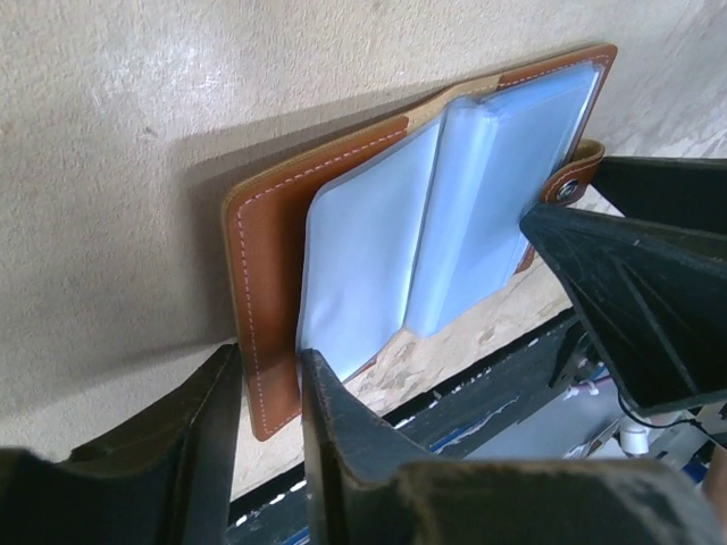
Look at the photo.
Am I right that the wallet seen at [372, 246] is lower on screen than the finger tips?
no
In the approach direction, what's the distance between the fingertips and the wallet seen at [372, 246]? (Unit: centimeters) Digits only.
2.3
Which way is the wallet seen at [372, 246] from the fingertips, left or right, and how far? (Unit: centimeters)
3.0 to the right
